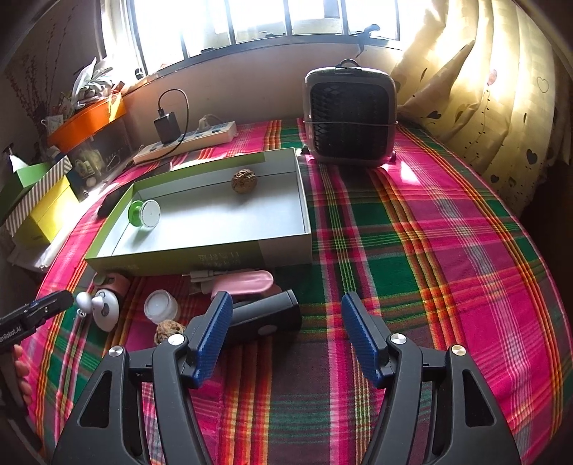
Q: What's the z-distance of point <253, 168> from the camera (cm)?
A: 26.3 centimeters.
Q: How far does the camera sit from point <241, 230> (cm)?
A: 21.1 centimeters.
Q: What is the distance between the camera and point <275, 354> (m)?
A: 0.129 meters.
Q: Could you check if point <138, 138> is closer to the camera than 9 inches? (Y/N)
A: N.
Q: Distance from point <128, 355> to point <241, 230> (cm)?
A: 16.0 centimeters.
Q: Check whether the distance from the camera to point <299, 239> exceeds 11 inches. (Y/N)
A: N.
